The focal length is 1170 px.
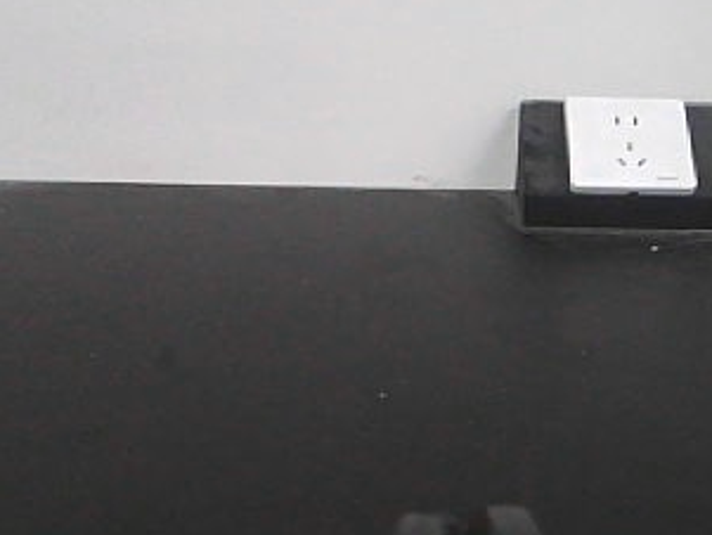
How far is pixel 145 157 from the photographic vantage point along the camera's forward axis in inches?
34.96

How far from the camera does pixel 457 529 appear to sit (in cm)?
10.9

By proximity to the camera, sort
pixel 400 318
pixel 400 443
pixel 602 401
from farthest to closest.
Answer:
pixel 400 318
pixel 602 401
pixel 400 443

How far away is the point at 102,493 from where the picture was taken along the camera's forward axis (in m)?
0.476

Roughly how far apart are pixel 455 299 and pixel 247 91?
0.919 ft

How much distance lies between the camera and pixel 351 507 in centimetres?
46.2

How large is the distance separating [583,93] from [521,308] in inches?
10.01

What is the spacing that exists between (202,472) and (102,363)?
0.410ft

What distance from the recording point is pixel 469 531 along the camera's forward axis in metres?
0.108

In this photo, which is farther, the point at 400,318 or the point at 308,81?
the point at 308,81

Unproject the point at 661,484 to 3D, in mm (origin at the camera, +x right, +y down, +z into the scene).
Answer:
(126, 90, 473)

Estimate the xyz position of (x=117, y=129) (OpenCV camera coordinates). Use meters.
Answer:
(-0.175, -0.102, 0.882)

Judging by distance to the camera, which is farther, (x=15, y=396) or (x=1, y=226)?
(x=1, y=226)

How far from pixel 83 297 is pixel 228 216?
16.1 cm

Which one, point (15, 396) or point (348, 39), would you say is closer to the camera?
point (15, 396)

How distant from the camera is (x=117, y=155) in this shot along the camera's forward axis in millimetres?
890

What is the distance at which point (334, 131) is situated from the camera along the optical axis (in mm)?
870

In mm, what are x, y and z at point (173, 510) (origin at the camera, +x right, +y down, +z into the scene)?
(-71, 95, 463)

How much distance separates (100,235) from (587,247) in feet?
1.042

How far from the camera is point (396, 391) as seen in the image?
559 mm

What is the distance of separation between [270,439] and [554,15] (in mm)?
440

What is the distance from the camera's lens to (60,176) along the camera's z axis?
89.8 cm

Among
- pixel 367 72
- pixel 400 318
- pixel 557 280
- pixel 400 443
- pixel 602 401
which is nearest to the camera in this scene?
pixel 400 443
